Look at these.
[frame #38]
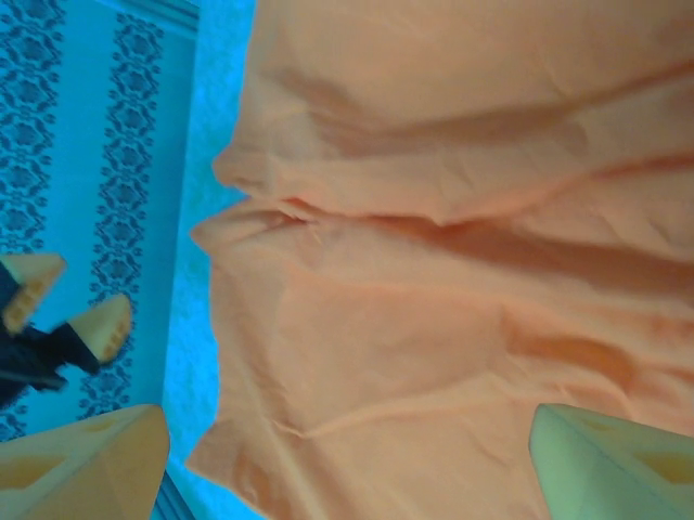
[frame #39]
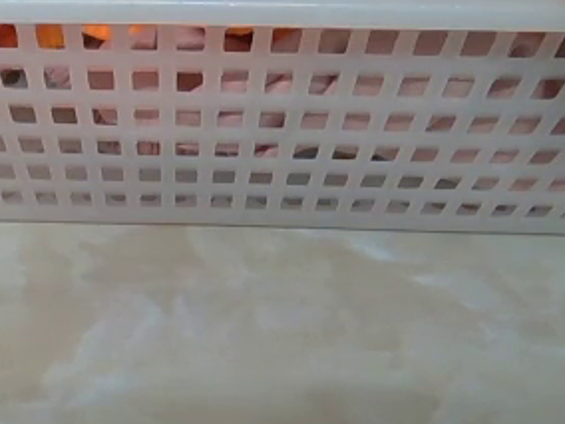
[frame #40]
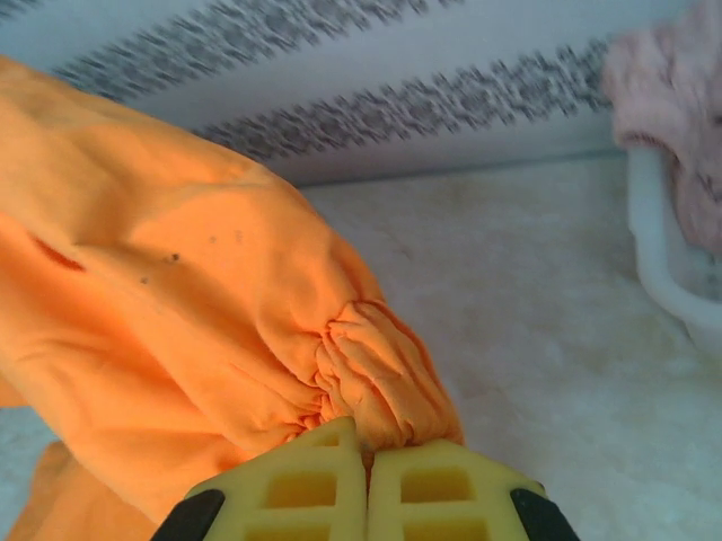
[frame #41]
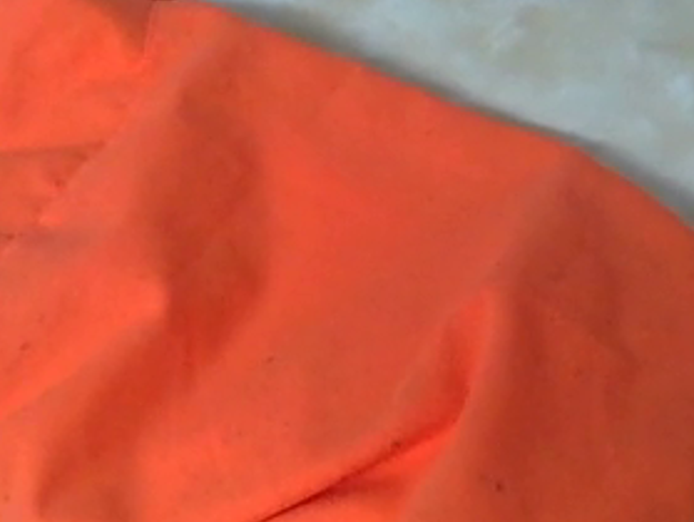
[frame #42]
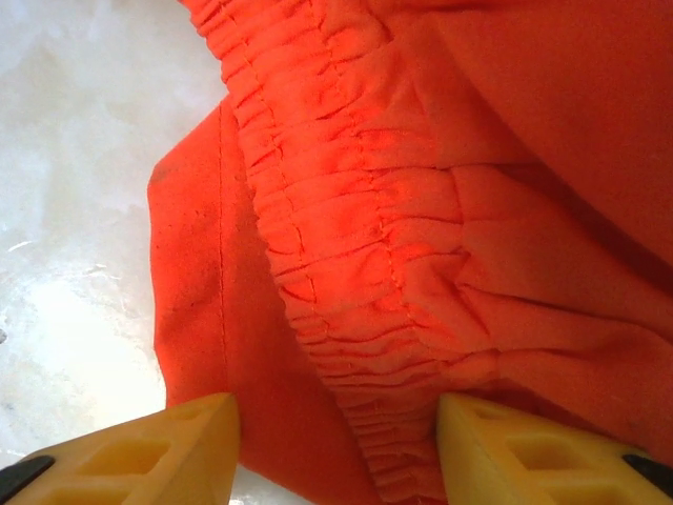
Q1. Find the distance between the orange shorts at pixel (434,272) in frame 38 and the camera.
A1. The estimated depth of the orange shorts at pixel (434,272) in frame 38 from the camera is 9 in.

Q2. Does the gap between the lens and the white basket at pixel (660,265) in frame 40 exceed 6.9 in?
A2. Yes.

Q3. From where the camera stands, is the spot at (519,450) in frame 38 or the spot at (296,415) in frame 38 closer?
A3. Between the spot at (519,450) in frame 38 and the spot at (296,415) in frame 38, the one closer to the camera is the spot at (519,450) in frame 38.

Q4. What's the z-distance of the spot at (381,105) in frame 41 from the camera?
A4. From the lens, the spot at (381,105) in frame 41 is about 15 in away.

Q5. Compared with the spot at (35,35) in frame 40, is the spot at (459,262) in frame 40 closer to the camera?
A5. Yes.

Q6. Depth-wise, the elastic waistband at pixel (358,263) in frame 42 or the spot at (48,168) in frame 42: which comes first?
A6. Depth-wise, of the elastic waistband at pixel (358,263) in frame 42 and the spot at (48,168) in frame 42, the nearer is the elastic waistband at pixel (358,263) in frame 42.

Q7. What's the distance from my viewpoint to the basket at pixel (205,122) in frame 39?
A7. The range from the camera to the basket at pixel (205,122) in frame 39 is 8 in.

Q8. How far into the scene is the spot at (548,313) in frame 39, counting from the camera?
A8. The scene depth at the spot at (548,313) in frame 39 is 10 in.

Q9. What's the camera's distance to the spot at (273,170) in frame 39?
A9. From the lens, the spot at (273,170) in frame 39 is about 9 in away.

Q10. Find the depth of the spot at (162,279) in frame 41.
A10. The photo places the spot at (162,279) in frame 41 at a depth of 13 in.

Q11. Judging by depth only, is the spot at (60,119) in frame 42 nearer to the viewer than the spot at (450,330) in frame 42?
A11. No.

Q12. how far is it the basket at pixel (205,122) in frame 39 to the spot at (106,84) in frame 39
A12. A string stretched from the basket at pixel (205,122) in frame 39 to the spot at (106,84) in frame 39 would measure 1 in.

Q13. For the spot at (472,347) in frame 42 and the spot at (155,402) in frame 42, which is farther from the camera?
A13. Comparing the spot at (155,402) in frame 42 and the spot at (472,347) in frame 42, the more distant object is the spot at (155,402) in frame 42.

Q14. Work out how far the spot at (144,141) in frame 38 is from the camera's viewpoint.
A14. The spot at (144,141) in frame 38 has a depth from the camera of 27 in.

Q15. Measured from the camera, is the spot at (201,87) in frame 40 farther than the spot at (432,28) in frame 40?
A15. Yes.

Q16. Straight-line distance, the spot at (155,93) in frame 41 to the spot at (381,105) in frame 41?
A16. Between the spot at (155,93) in frame 41 and the spot at (381,105) in frame 41, the distance is 3 in.

